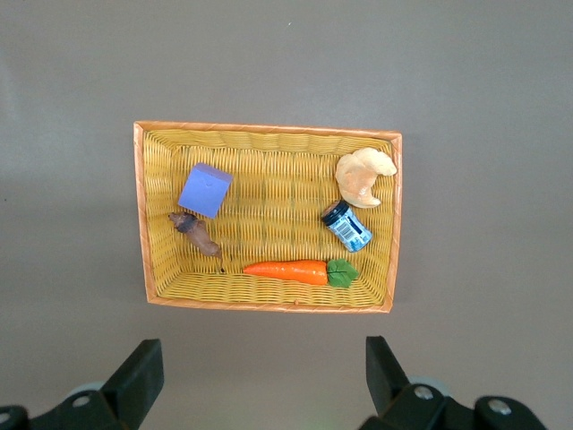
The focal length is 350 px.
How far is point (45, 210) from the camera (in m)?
0.586
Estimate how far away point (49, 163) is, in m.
0.573
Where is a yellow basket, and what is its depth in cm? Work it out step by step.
Position in the image: (281, 167)
Edges: (139, 213), (399, 222)
Apparent size = √((399 - 139)² + (222 - 213)²) = 260 px
True size ≈ 39.3 cm
Depth = focal length · true size / apparent size = 350 · 39.3 / 260 = 52.9 cm
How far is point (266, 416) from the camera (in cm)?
65.1
